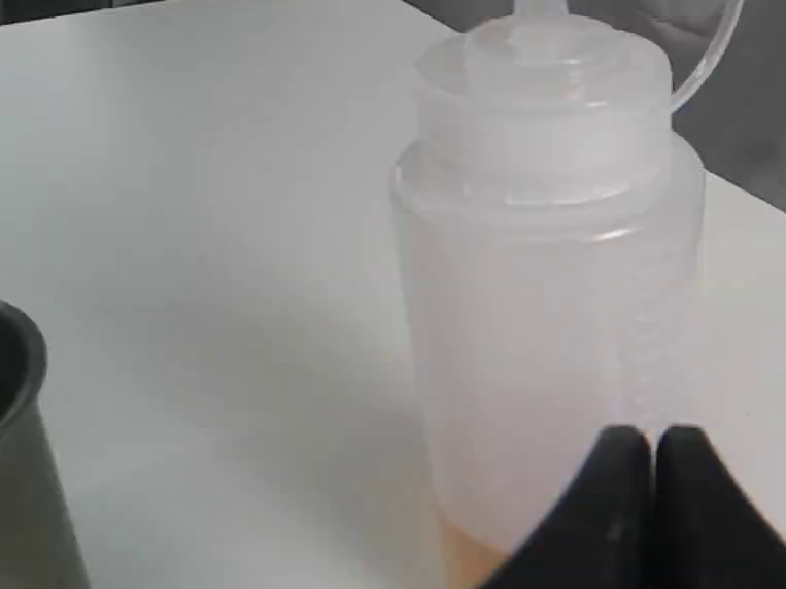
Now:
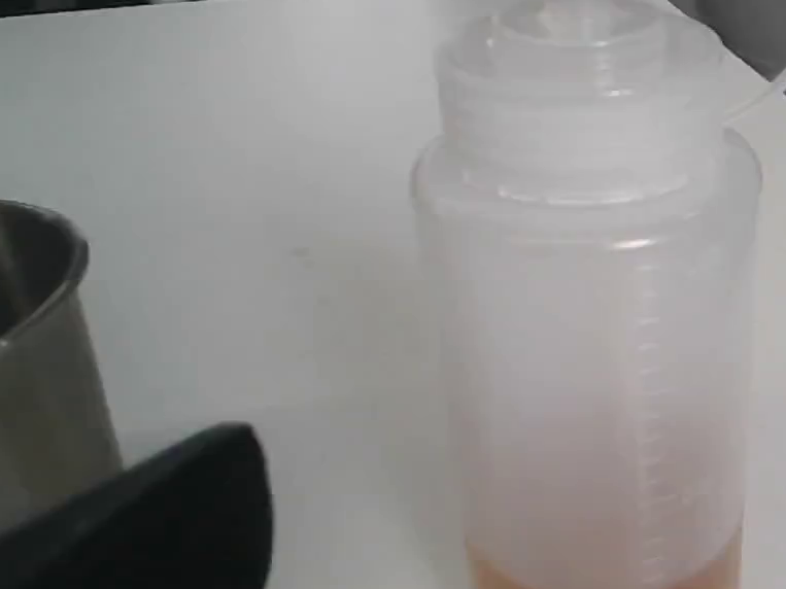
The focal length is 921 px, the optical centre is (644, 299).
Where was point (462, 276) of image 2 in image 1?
[457, 283]
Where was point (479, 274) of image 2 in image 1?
[477, 279]
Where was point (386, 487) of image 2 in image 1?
[285, 521]
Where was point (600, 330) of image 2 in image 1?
[592, 311]
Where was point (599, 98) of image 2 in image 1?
[576, 109]
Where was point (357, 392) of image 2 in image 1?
[216, 436]
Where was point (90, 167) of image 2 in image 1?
out of view
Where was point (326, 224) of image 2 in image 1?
[109, 271]
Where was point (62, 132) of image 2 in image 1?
out of view
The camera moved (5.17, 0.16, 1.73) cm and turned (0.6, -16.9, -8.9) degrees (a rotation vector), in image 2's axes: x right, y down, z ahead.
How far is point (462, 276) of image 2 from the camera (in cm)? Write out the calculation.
Same point in image 1: (457, 283)
Lens distortion: small
With the camera's turn undone = (457, 283) rotated by (-0.6, 16.9, 8.9) degrees = (734, 286)
Parallax in x = 734 - 462 = 272 px
Pixels from centre = 734 - 644 = 90 px
Depth = (focal length * move right - pixels from centre * move ahead) / parallax = (921 * 5.17 - 90 * 1.73) / 272 = (4761.57 - 155.7) / 272 = 4605.87 / 272 = 16.9 cm
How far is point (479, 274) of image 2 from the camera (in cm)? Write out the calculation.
Same point in image 1: (477, 279)
Lens distortion: small
With the camera's turn undone = (477, 279) rotated by (-0.6, 16.9, 8.9) degrees = (754, 285)
Parallax in x = 754 - 479 = 275 px
Pixels from centre = 754 - 644 = 110 px
Depth = (focal length * move right - pixels from centre * move ahead) / parallax = (921 * 5.17 - 110 * 1.73) / 275 = (4761.57 - 190.3) / 275 = 4571.27 / 275 = 16.6 cm
